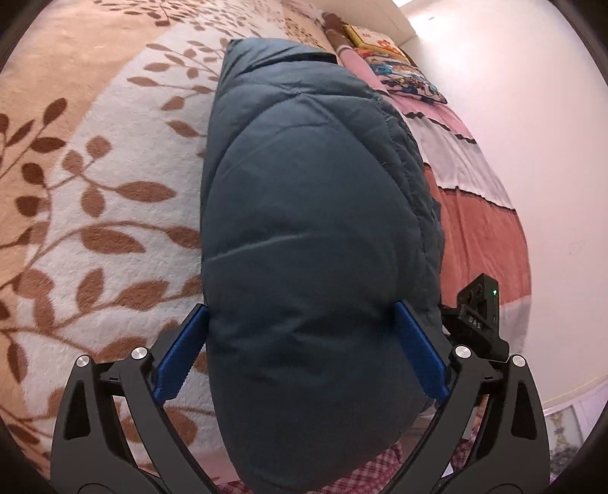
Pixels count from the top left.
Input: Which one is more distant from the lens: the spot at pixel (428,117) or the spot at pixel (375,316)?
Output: The spot at pixel (428,117).
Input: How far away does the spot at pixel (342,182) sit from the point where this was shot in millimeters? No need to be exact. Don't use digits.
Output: One hundred three millimetres.
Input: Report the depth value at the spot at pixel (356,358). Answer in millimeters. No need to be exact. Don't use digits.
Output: Ninety-six millimetres.
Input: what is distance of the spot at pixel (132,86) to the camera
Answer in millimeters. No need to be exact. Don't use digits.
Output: One hundred thirty-three millimetres.
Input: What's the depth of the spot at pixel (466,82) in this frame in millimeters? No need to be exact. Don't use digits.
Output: Nine hundred seven millimetres.
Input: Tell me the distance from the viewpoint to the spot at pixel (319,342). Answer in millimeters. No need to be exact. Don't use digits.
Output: Ninety-two millimetres.
